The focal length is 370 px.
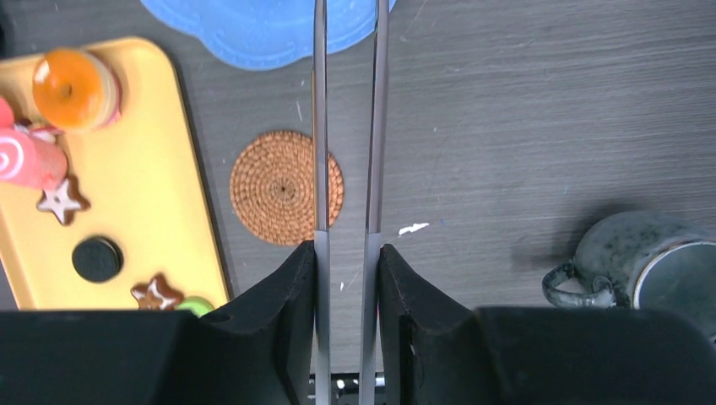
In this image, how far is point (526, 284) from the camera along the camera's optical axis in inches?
13.72

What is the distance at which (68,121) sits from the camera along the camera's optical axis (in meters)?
0.305

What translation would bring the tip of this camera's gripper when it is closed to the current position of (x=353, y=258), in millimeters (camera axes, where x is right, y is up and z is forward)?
(3, -32, 204)

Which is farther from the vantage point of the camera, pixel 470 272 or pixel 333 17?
pixel 470 272

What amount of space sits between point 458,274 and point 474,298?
0.029m

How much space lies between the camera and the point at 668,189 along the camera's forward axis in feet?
1.061

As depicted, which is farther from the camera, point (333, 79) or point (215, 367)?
point (333, 79)

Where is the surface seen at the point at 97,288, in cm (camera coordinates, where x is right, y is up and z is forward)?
(-26.4, -8.4, 37.2)

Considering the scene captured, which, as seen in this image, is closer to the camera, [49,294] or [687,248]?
[687,248]

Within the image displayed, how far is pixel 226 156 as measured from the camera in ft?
1.116

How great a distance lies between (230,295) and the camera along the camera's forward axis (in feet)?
1.208

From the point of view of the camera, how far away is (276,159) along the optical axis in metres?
0.334

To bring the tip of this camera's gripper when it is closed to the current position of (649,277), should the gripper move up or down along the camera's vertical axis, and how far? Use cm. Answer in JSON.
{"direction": "down", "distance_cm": 3.3}

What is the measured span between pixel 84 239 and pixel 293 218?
21.5 centimetres

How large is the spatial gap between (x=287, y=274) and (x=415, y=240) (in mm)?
252

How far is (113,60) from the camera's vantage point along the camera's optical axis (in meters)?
0.325

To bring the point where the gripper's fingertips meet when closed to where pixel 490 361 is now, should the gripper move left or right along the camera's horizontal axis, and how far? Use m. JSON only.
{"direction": "right", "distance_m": 0.016}

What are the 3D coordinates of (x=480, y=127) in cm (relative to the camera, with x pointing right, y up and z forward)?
(11.2, 7.0, 32.3)

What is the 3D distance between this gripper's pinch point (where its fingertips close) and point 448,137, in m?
0.213

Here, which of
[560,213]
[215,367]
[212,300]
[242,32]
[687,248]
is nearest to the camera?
[215,367]

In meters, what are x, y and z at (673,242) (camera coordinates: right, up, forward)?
(0.221, -0.025, 0.249)

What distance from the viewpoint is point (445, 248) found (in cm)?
34.6

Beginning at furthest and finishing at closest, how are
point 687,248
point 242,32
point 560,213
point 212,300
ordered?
point 212,300, point 560,213, point 242,32, point 687,248

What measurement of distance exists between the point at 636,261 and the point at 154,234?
0.410 meters

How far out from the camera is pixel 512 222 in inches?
13.28

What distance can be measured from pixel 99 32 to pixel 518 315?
1.358 feet

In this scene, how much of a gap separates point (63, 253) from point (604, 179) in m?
0.527
